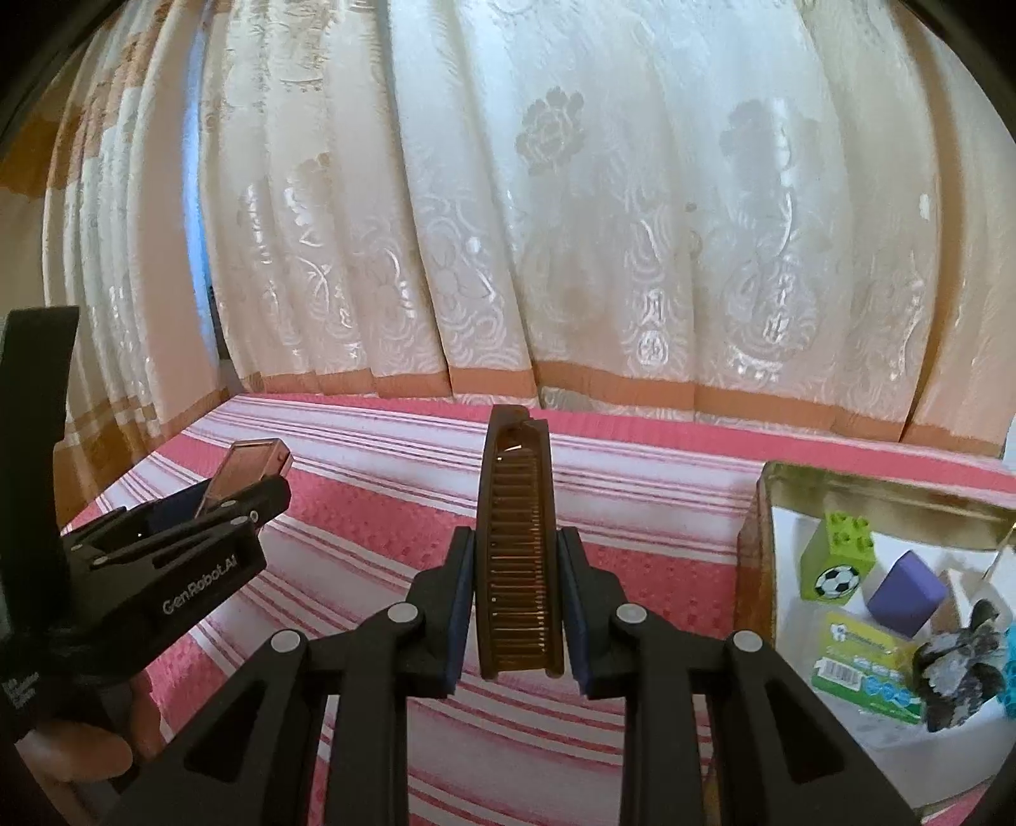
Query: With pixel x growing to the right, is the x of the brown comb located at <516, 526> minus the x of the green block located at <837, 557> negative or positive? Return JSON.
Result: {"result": "negative"}
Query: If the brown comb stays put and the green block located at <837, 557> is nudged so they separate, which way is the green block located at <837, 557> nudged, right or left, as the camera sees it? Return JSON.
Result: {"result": "right"}
